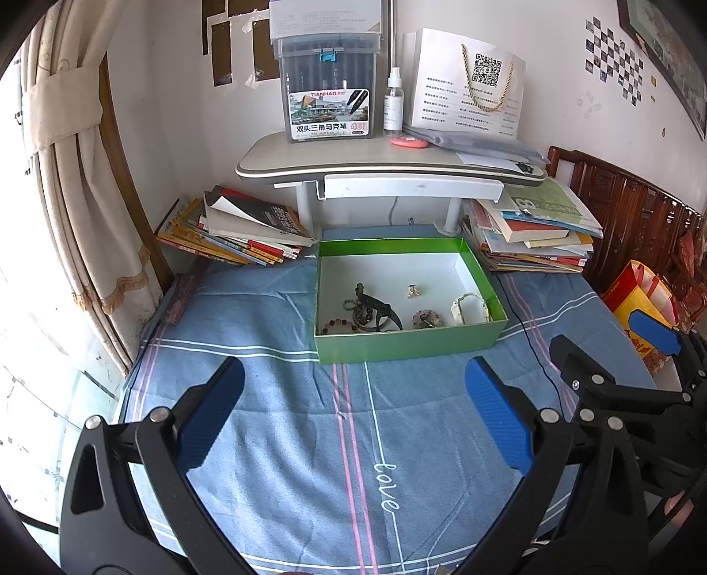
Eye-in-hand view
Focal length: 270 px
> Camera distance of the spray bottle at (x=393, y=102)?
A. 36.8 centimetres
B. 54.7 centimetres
A
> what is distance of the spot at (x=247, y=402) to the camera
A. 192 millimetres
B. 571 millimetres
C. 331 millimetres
C
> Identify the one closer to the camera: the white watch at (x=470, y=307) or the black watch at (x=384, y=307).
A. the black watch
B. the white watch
A
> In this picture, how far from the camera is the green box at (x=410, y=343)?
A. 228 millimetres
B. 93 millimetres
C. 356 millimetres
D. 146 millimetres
C
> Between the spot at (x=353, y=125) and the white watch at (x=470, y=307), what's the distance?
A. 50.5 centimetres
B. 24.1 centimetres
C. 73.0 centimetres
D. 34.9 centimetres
D
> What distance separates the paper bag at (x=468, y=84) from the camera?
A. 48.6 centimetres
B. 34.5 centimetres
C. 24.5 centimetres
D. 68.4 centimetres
B
